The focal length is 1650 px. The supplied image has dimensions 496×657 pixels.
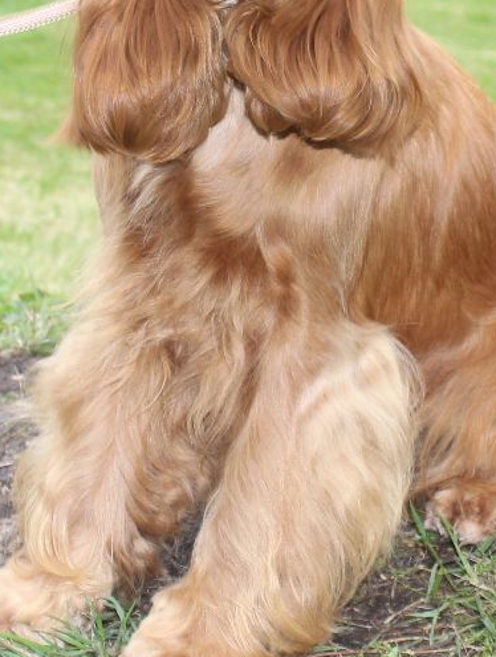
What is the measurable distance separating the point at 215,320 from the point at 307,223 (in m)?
0.26

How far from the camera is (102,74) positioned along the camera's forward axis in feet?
9.91

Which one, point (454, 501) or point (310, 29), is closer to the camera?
point (310, 29)

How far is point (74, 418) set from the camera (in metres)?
3.32

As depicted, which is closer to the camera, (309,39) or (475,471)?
(309,39)

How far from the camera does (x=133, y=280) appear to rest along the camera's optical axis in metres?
3.19

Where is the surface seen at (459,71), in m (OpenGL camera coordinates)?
(0.46, 0.55, -3.51)

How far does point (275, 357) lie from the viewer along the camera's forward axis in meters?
3.10

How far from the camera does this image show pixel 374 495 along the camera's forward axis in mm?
3236

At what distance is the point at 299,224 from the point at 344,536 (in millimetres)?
619

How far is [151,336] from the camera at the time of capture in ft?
10.5

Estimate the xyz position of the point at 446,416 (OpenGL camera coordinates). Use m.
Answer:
(0.43, -0.19, -3.57)

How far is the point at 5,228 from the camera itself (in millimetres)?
6131

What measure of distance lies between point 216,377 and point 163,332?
13cm

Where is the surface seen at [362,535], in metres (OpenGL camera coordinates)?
(0.22, -0.40, -3.23)

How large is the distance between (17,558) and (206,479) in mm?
422

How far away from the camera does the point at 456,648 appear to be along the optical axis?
127 inches

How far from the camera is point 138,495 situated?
3.38 meters

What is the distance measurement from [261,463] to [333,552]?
0.76ft

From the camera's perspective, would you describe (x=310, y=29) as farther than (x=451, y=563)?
No

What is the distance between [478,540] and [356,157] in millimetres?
975
